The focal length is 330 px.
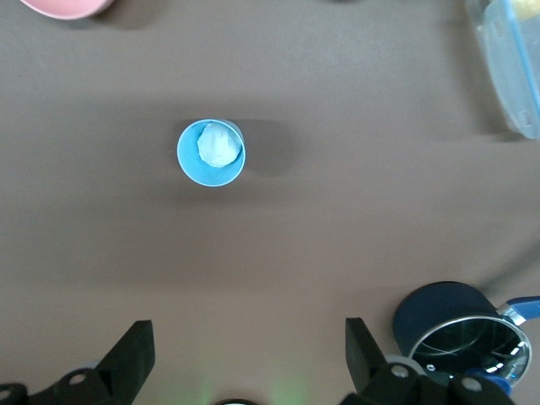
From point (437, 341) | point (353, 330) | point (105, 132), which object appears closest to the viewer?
point (353, 330)

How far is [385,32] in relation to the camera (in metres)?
0.385

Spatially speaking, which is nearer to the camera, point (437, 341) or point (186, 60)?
point (186, 60)

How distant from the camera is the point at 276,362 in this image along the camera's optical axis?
587 millimetres

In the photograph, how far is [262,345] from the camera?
1.878 feet

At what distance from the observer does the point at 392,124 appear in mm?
425

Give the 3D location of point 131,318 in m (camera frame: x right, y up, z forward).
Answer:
(-0.241, -0.197, 0.556)

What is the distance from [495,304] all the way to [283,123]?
1.488 feet

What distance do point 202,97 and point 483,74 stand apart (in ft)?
1.151

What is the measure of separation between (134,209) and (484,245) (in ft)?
1.725

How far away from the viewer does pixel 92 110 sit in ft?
1.401

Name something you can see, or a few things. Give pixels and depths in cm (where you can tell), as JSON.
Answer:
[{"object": "pale filling", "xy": [211, 153], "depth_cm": 42.7}, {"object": "black pot", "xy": [460, 328]}]

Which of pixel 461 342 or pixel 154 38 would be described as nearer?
pixel 154 38

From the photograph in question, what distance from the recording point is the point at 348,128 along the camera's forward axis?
428 mm

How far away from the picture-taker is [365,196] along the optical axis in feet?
1.518

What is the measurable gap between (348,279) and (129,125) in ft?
1.286

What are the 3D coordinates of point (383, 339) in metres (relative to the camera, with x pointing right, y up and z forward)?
(0.193, -0.235, 0.562)

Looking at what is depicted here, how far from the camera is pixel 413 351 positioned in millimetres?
457
